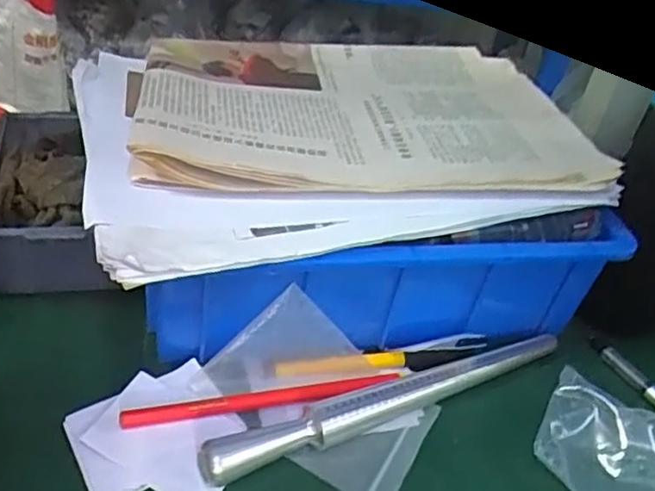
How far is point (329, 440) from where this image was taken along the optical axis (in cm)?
33.1

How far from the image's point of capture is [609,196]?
1.233 ft

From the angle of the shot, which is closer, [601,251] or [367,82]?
[601,251]

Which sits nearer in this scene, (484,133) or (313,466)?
(313,466)

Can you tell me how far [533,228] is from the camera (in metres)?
0.371

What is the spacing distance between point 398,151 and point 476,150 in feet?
0.153

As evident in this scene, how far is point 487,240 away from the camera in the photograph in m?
0.363

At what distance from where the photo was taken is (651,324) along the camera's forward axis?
0.423 metres

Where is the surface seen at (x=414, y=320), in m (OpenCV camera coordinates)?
(0.054, 0.046, 0.392)

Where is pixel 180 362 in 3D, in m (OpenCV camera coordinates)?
(-0.085, 0.067, 0.359)

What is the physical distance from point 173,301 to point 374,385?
0.132 metres

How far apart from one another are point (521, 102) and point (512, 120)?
0.026 meters

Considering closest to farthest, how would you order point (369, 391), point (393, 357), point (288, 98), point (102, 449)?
1. point (102, 449)
2. point (369, 391)
3. point (393, 357)
4. point (288, 98)

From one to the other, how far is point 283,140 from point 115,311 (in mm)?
153

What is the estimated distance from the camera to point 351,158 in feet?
1.224

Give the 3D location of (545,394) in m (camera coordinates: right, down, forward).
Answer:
(0.127, 0.087, 0.377)

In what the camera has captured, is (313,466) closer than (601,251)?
Yes

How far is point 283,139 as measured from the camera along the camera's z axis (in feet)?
1.242

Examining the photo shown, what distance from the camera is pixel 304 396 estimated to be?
355mm

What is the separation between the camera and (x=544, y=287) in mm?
388

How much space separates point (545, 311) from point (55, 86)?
7.063 feet

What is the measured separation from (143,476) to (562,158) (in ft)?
0.964

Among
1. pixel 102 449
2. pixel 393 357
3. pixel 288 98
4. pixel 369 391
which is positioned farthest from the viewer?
pixel 288 98
